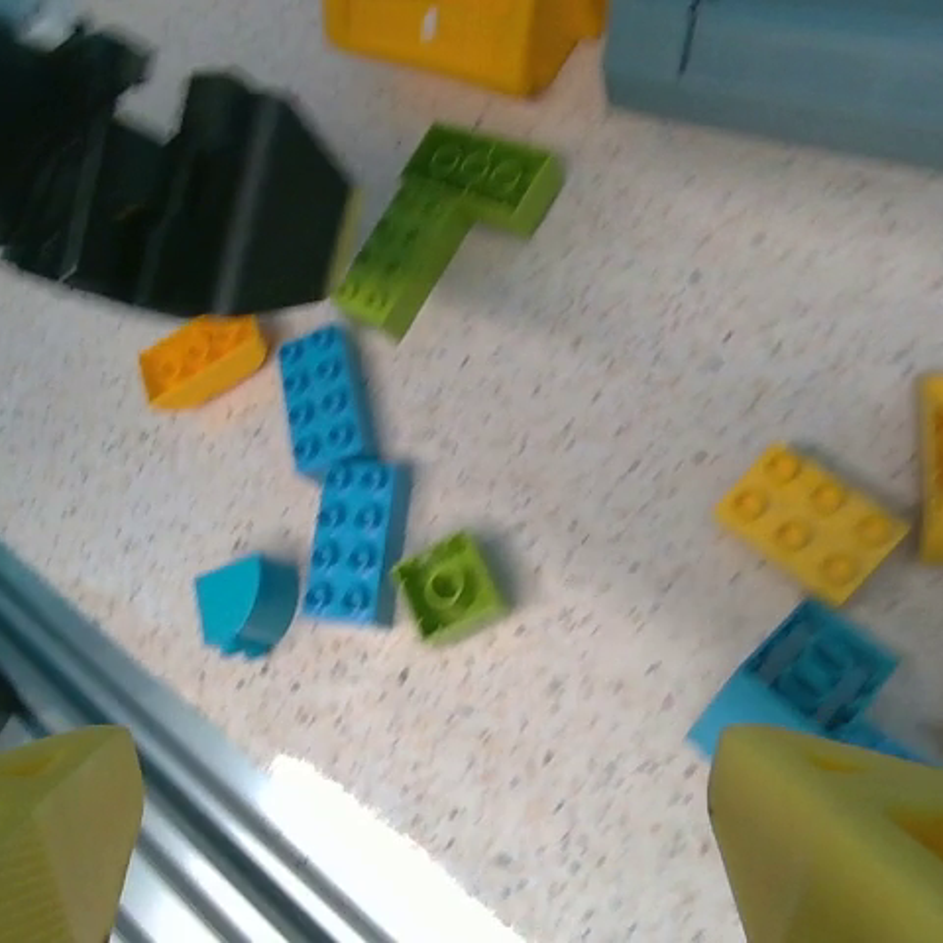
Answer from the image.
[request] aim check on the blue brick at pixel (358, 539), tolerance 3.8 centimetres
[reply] no
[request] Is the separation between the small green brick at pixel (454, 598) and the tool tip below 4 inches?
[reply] no
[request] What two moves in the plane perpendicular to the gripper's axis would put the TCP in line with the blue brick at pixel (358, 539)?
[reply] left by 2.3 centimetres, then down by 8.1 centimetres
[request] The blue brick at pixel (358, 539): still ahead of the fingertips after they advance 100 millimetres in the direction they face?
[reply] yes
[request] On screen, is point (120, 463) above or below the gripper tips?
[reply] above
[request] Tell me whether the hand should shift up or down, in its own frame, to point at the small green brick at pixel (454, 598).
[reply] down
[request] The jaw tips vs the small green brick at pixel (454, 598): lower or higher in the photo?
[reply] lower
